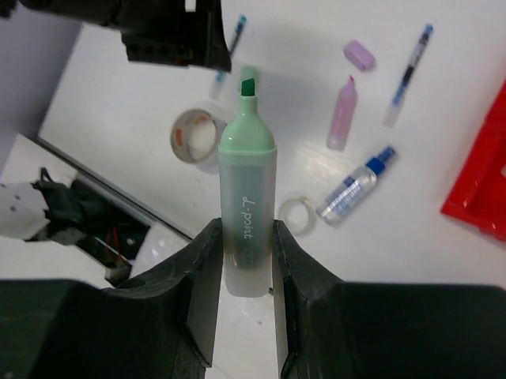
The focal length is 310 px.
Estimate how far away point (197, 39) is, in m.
0.292
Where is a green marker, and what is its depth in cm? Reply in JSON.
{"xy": [248, 149], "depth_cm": 12.2}
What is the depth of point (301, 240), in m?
0.446
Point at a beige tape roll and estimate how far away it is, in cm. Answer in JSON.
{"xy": [188, 124], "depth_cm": 50.1}
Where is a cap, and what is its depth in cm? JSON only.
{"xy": [376, 163], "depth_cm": 39.9}
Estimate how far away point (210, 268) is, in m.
0.104
